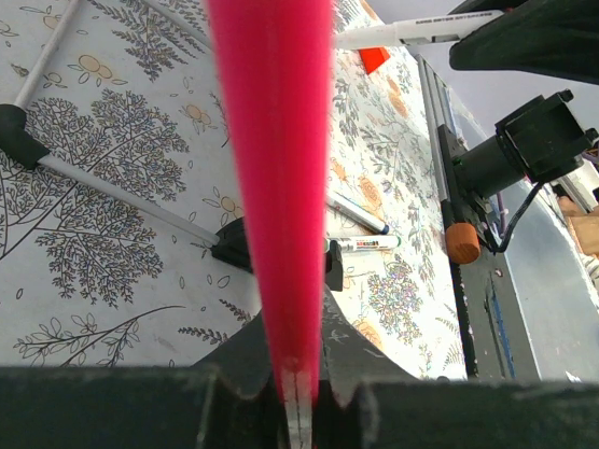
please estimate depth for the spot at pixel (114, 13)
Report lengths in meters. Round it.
0.26 meters
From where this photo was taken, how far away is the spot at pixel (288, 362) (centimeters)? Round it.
7 centimeters
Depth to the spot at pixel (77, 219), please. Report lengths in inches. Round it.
7 inches
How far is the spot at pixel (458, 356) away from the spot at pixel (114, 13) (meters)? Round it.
0.33 meters
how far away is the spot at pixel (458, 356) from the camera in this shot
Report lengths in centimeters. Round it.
35 centimeters
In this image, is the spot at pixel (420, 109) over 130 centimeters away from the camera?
nope
